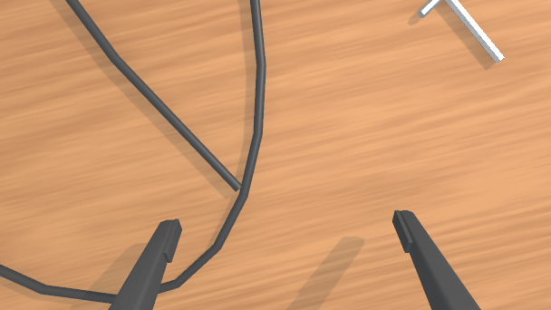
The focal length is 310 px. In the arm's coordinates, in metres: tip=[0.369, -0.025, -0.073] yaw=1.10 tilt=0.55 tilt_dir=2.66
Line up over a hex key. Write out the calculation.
Hex key: pixel (463, 17)
Going straight down, the gripper lands at: (286, 213)
Gap right in the picture ≈ 0.063 m
Gap up in the picture ≈ 0.067 m
Picture right, in the arm's axes = (cos(yaw), sin(yaw)) = (cos(1.10), sin(1.10)) = (0.454, 0.891)
Picture up, in the arm's axes = (-sin(yaw), cos(yaw)) = (-0.891, 0.454)
Move = gap right * picture right + gap up * picture up = 0.063 * (0.454, 0.891) + 0.067 * (-0.891, 0.454) = (-0.031, 0.087) m
Target = tip + move = (0.369, -0.025) + (-0.031, 0.087) = (0.338, 0.062) m
Distance to move = sqrt((-0.031)^2 + 0.087^2) = 0.092 m
Lined up already (within 0.02 m)? 0.092 >= 0.02, so no
